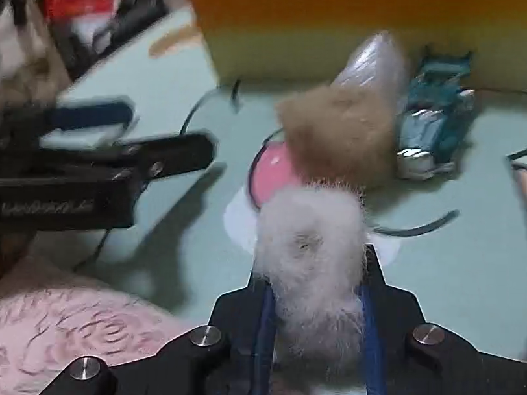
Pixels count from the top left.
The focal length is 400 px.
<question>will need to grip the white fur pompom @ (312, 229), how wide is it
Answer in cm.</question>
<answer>Approximately 2.7 centimetres.</answer>
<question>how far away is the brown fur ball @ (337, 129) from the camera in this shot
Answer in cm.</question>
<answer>Approximately 15.3 centimetres.</answer>
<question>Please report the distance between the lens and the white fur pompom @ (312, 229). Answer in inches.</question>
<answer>Approximately 4.2 inches.</answer>
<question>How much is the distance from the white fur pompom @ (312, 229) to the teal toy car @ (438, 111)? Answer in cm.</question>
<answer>Approximately 8.6 centimetres.</answer>
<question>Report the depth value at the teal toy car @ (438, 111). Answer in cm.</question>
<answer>Approximately 16.2 centimetres.</answer>
